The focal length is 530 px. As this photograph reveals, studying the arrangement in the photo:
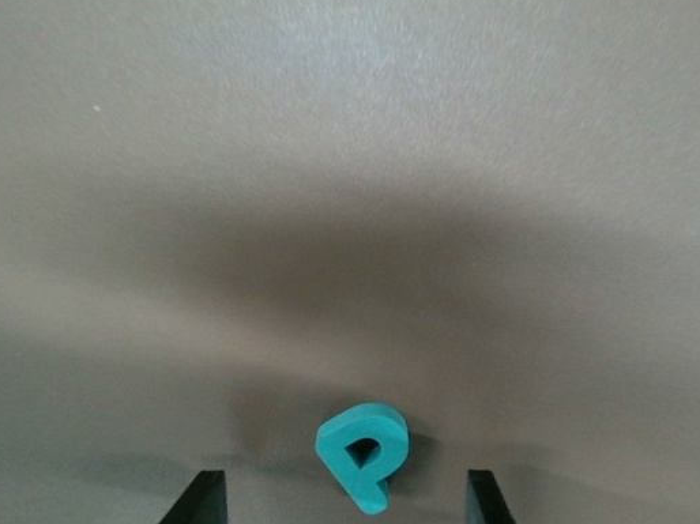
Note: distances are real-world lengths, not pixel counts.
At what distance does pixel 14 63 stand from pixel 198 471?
120 mm

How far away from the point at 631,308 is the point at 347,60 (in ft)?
0.332

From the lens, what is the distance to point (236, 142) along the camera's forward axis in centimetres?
13.7

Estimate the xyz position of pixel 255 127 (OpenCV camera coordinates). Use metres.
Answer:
(-0.024, -0.034, 0.136)

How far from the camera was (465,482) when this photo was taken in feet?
0.519

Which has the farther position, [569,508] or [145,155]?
[569,508]

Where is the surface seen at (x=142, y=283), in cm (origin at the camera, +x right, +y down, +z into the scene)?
(-5.6, 0.6, 14.7)

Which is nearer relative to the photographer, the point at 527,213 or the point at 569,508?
the point at 527,213

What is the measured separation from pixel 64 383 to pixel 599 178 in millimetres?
159

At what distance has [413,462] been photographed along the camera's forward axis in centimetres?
15.7

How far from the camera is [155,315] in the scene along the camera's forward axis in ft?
0.487

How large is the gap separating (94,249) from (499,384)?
0.118m

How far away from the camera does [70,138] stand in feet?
0.453

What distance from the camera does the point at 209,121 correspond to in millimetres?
136

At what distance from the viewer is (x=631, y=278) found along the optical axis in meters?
0.141

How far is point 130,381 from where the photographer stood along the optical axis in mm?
154

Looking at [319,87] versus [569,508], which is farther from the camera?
[569,508]

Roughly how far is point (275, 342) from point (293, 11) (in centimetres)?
8.5

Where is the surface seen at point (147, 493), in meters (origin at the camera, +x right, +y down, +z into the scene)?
(-0.063, 0.072, 0.163)

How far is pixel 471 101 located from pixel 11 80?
0.113 meters

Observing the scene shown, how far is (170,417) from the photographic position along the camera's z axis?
156mm
